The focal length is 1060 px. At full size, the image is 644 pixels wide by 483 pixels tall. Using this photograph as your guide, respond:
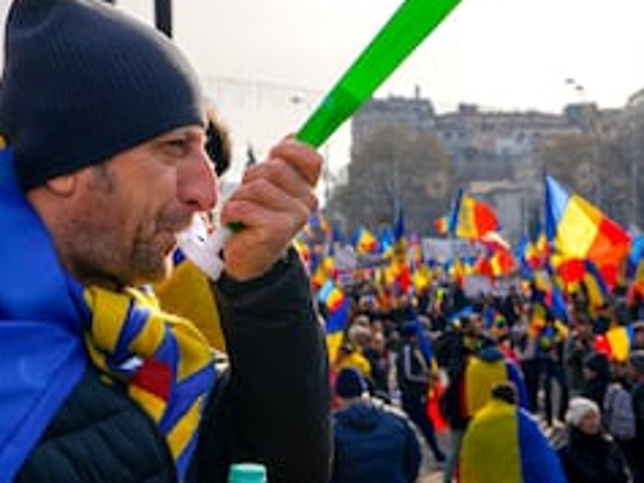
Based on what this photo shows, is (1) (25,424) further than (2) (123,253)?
No

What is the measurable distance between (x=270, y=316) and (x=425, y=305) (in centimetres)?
2750

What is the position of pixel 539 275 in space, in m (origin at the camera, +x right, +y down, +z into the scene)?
(4.10, 0.64, 19.99)

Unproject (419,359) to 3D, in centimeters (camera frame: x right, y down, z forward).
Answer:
(133, 162, 1446)

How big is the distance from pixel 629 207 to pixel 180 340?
7731 cm

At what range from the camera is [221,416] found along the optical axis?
1.89 metres

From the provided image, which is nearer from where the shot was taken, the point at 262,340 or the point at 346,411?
the point at 262,340

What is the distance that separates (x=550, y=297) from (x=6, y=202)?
1629 cm

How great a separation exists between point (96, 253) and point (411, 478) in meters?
6.20

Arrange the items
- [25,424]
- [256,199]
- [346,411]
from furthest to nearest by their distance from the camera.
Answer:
[346,411], [256,199], [25,424]

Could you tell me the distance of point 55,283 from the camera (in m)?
1.56

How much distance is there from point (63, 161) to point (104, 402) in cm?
39

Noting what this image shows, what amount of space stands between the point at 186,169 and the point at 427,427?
1396 cm

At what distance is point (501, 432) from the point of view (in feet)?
25.6

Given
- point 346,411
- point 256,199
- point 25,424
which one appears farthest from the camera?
point 346,411

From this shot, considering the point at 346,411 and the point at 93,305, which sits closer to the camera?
the point at 93,305

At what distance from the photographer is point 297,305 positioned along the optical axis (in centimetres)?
182

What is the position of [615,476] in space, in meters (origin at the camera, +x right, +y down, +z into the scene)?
(2.19, 1.76, 7.92)

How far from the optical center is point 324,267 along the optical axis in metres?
21.8

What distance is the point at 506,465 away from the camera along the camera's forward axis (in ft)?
25.5

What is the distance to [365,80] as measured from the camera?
5.27ft

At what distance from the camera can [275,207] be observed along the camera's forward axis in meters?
1.67

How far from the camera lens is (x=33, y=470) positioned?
1.41 m
